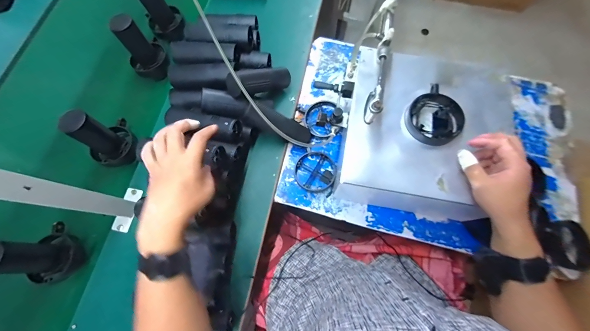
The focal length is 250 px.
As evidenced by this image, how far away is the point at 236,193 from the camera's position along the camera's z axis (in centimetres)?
59.7

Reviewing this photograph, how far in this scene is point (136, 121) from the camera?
82.1 cm

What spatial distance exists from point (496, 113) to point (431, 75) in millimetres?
141

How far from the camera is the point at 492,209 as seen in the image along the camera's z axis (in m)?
0.380

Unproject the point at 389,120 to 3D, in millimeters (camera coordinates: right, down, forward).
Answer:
(183, -87, 484)

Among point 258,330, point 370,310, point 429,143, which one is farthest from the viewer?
point 258,330

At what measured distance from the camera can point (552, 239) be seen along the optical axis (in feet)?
1.667

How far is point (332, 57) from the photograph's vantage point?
28.50 inches

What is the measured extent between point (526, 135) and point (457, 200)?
0.388 metres

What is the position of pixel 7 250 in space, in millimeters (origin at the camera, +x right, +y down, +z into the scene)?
(-495, 147, 429)

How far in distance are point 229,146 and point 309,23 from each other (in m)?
0.475

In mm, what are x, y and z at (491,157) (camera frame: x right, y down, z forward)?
(337, -13, 428)

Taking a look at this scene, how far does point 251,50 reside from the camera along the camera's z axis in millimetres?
660

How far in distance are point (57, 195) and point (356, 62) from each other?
60.5 centimetres

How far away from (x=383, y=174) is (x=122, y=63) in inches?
34.04

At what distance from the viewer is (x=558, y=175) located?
0.590 m

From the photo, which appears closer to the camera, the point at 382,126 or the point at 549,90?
the point at 382,126

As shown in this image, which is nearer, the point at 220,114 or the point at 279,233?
the point at 220,114

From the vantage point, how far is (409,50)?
5.534 feet

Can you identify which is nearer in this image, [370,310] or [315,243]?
[370,310]

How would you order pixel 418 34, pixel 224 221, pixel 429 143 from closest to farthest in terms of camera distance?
pixel 429 143
pixel 224 221
pixel 418 34

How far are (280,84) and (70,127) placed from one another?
1.456 ft

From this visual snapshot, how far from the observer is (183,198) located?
34.5cm
